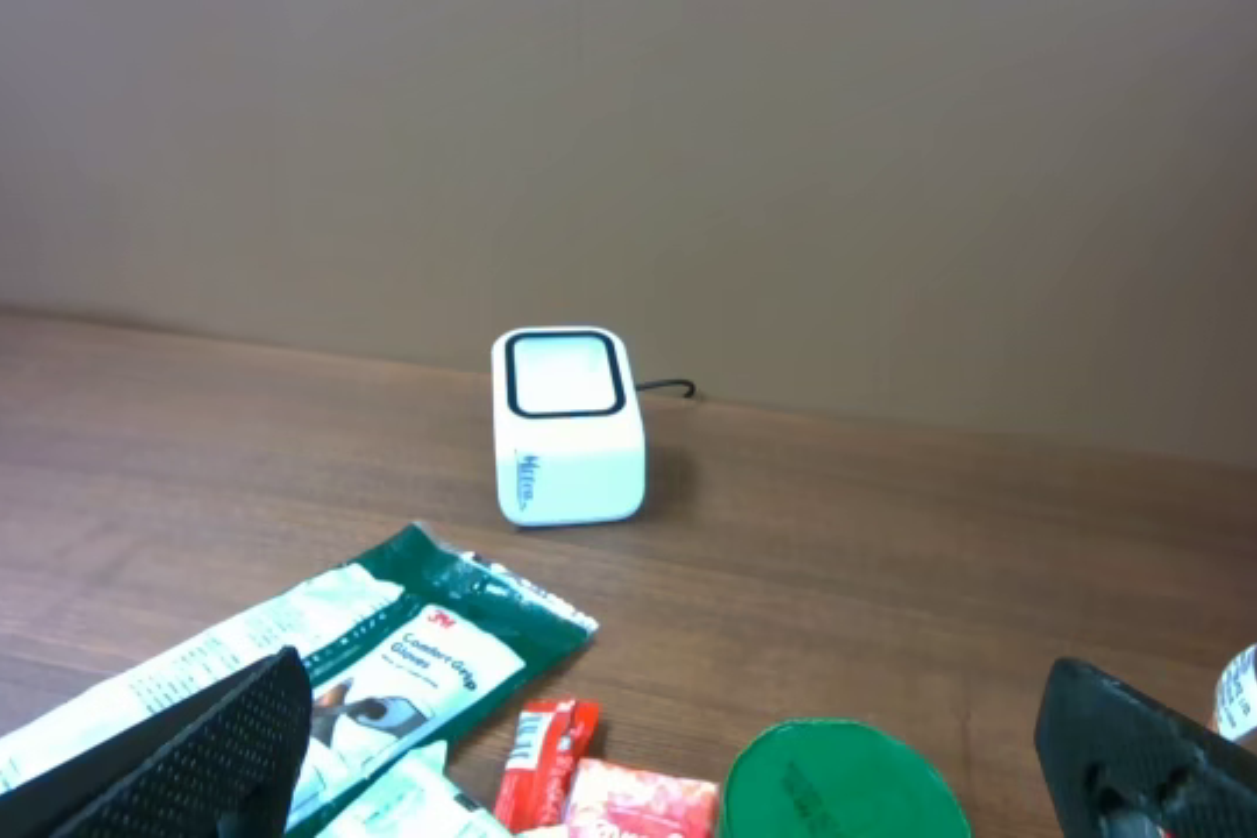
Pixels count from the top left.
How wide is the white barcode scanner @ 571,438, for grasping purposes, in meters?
Roughly 0.09 meters.
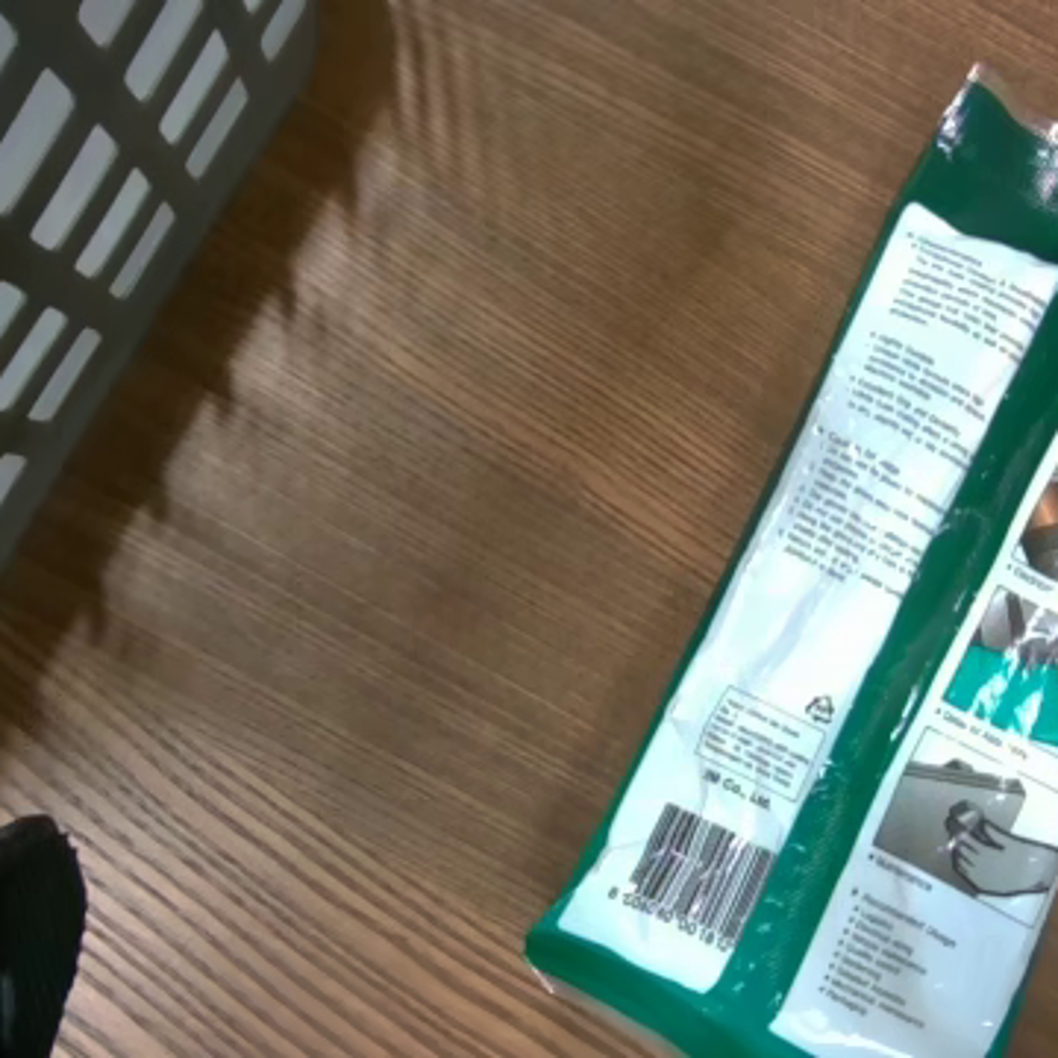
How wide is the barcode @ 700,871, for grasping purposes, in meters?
Roughly 0.03 meters.
